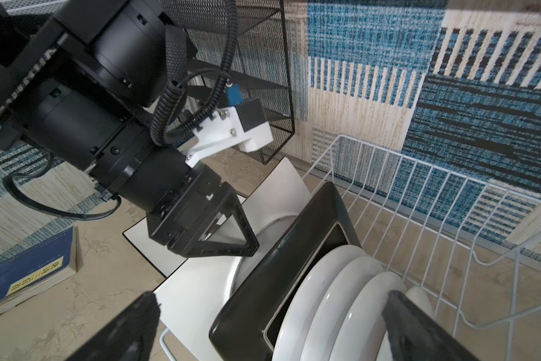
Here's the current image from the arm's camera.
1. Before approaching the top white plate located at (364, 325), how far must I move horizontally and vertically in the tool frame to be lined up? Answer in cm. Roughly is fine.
8cm to the right / 11cm down
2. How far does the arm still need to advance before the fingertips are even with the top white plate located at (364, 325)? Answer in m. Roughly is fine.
roughly 0.06m
